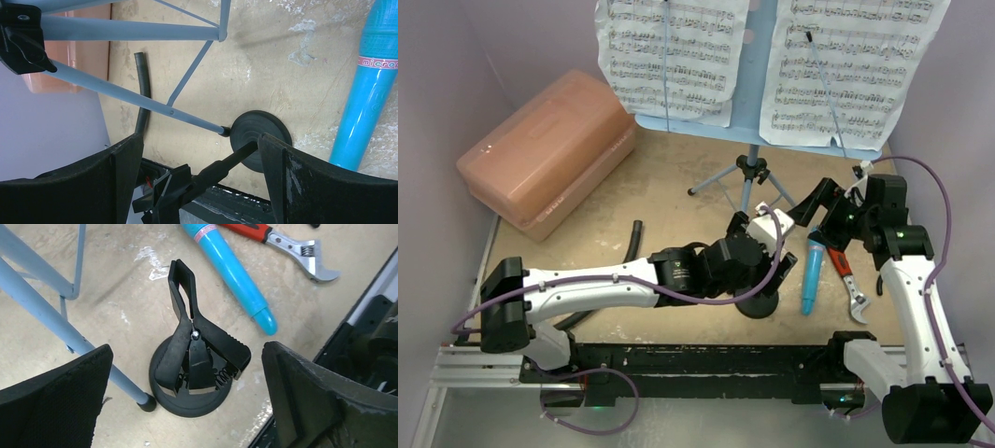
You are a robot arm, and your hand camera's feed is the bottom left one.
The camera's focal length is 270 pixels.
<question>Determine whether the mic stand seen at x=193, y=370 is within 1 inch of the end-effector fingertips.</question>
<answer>Yep.</answer>
